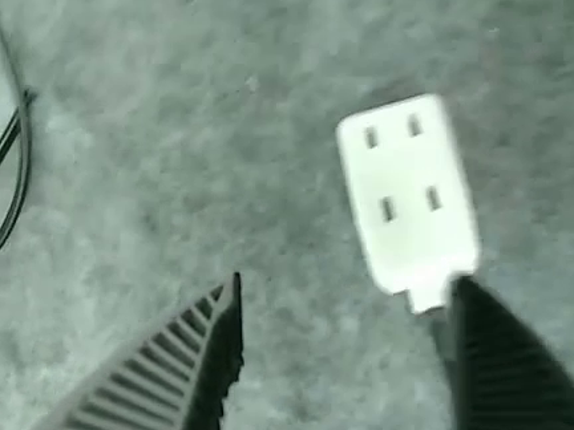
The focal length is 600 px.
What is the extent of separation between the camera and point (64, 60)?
0.542 ft

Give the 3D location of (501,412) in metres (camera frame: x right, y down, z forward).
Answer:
(0.030, 0.028, 0.086)

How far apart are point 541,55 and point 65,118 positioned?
12.8cm

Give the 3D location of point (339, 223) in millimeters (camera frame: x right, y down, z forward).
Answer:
(14, 2, 165)

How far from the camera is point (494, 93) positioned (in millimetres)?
153

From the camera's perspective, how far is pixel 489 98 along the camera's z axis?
154mm

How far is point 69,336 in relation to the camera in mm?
181

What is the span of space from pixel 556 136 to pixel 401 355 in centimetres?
7.2

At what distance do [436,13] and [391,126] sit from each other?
1.20 inches

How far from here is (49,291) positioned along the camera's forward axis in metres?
0.180

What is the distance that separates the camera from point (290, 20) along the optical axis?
15.5 cm

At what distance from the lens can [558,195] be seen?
0.514ft

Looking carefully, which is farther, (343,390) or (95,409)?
(343,390)

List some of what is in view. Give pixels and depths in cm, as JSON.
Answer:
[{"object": "socket block", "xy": [404, 193], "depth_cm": 15.9}]

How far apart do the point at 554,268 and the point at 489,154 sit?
0.035 meters

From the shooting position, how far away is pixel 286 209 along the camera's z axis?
166mm
